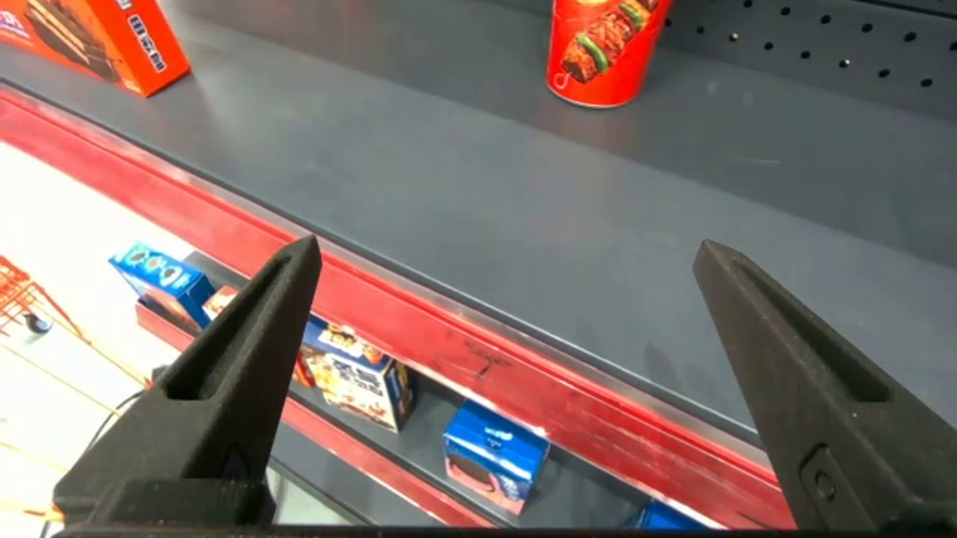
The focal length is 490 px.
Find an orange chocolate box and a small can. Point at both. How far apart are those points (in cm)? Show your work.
Orange chocolate box: at (108, 38), depth ≈ 32.1 cm
Small can: at (606, 30), depth ≈ 31.4 cm
Difference in the image plane ≈ 32.8 cm
Depth difference = 32.1 − 31.4 = 0.7 cm
Straight-line distance = √(difference in the image plane² + depth difference²) = √(32.8² + 0.7²) = 32.8 cm
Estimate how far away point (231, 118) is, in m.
0.344
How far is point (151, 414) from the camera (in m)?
0.072
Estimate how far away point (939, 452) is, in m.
0.068
